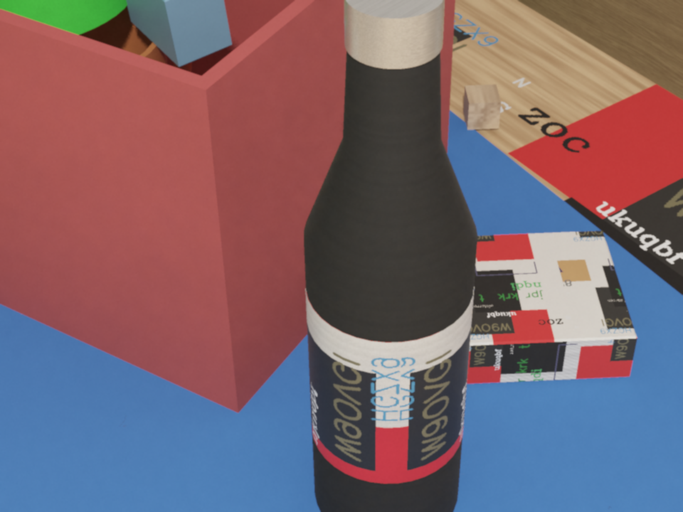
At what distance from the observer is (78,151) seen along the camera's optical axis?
50.2cm

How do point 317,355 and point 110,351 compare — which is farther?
point 110,351

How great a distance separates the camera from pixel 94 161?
50.0 cm

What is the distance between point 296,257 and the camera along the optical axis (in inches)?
21.71

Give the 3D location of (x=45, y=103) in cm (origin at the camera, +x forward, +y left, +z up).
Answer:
(49.5, 11.8, 6.1)

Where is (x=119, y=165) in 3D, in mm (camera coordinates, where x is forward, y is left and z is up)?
(493, 88, 36)

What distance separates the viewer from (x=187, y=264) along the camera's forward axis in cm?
50.8

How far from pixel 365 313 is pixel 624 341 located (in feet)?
0.59

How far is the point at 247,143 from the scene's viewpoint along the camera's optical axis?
0.48 meters

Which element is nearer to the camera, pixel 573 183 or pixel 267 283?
pixel 267 283

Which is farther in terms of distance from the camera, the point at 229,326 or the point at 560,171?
the point at 560,171

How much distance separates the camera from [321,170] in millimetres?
544

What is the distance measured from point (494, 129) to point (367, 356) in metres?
0.32

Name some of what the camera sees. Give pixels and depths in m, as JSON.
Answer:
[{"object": "box", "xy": [548, 310], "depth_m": 0.562}, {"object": "bottle", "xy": [389, 277], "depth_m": 0.406}]

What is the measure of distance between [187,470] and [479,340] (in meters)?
0.14

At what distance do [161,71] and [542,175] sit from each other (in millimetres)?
292

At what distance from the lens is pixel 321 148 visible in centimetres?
53.7

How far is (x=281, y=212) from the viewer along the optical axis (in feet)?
1.72
